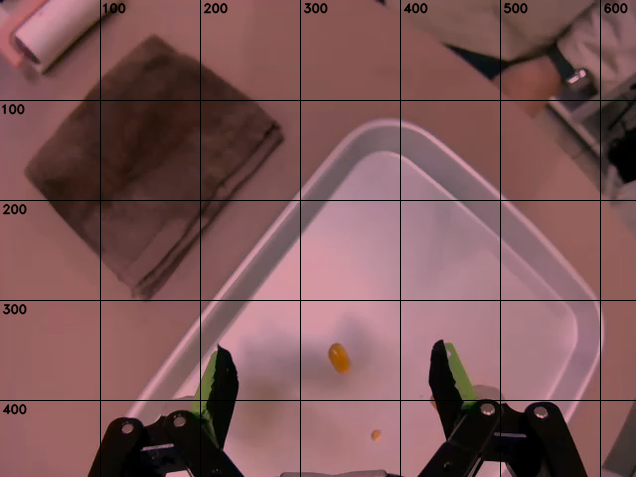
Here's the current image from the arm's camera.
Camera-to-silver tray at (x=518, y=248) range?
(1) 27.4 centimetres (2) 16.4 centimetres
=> 1
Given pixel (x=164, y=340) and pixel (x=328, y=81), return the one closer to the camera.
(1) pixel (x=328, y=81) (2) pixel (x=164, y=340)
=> 2
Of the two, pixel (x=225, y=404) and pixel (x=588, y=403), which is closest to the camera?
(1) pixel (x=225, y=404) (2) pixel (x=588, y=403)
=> 1
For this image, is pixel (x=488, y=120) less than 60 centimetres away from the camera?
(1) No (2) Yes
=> 2
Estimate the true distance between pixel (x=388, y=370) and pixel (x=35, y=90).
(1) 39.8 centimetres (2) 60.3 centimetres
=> 1
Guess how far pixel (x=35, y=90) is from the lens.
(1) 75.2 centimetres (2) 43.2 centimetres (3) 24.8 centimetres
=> 3
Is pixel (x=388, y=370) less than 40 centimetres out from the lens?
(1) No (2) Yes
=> 2
